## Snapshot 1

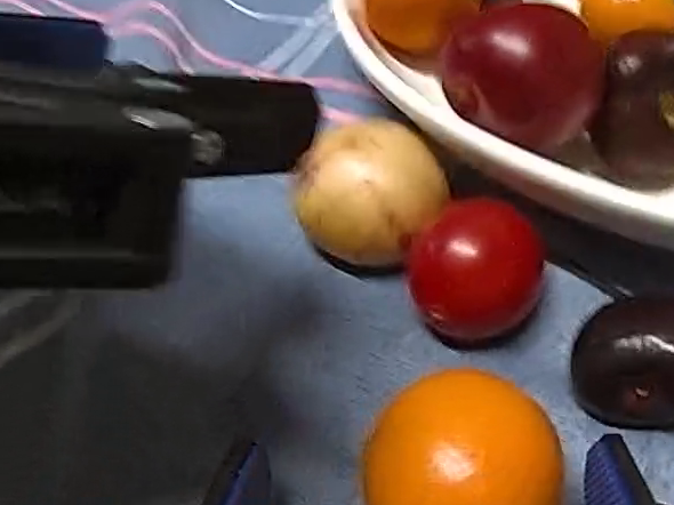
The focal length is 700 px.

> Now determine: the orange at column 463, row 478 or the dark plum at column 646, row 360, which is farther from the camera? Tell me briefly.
the dark plum
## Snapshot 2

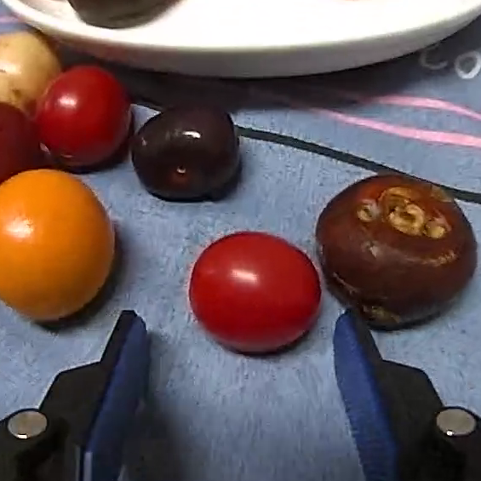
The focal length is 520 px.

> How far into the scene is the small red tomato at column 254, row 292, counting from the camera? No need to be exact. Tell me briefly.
Depth: 11cm.
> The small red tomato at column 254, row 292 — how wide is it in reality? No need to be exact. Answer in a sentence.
I'd say 3cm.
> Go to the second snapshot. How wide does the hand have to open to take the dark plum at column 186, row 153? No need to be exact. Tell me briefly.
Something like 3cm.
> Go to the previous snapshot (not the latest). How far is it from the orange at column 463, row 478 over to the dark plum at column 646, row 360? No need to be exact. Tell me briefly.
Roughly 5cm.
